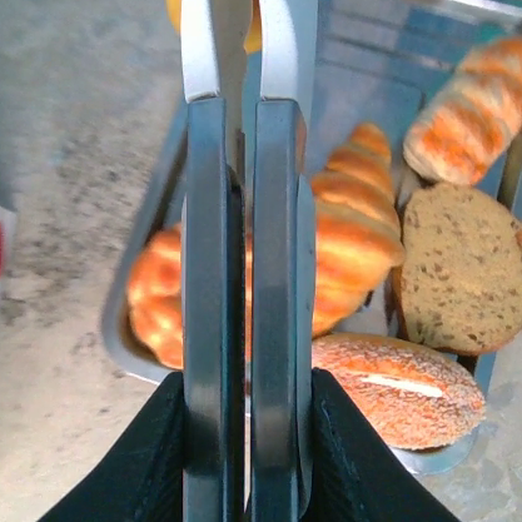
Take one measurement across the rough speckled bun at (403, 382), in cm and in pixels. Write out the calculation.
Real span ≈ 8.1 cm
Edge pixels: (358, 334), (457, 438)
Span in pixels = √((457 - 358)² + (438 - 334)²) = 144 px
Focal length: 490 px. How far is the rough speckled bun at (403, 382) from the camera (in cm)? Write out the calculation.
Depth = focal length × real span / span in pixels = 490 × 8.1 / 144 = 27.6 cm
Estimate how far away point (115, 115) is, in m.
0.379
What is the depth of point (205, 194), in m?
0.080
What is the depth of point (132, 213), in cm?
36.3
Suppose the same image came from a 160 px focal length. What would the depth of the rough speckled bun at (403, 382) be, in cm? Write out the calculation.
Depth = focal length × real span / span in pixels = 160 × 8.1 / 144 = 9.0 cm
